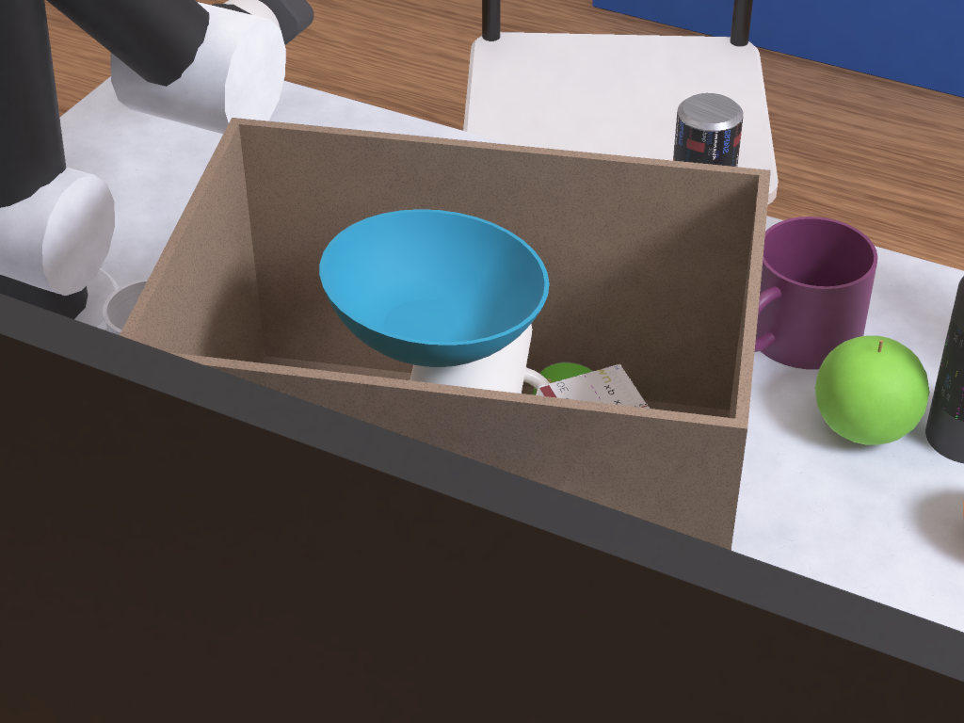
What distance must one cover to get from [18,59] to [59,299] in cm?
20.7

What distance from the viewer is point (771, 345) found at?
4.458 ft

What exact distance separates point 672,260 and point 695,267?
0.017 metres

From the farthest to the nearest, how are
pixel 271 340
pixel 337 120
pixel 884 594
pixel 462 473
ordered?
pixel 337 120, pixel 271 340, pixel 884 594, pixel 462 473

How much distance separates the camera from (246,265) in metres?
1.283

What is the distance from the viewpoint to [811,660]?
0.576m

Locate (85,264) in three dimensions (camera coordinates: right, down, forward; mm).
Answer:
(-301, -74, 1315)

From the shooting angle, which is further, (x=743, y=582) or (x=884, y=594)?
(x=884, y=594)

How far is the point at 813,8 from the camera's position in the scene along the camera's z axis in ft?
11.179

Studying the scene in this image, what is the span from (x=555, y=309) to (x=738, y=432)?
31.7cm

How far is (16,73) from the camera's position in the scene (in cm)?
120.6

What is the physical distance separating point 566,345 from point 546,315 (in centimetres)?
3.1

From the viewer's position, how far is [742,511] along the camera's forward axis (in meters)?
1.242

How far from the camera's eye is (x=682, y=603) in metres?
0.589

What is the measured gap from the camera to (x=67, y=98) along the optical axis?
338.4 cm

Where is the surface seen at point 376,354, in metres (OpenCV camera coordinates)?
(-0.082, -0.005, 1.344)

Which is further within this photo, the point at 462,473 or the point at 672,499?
the point at 672,499
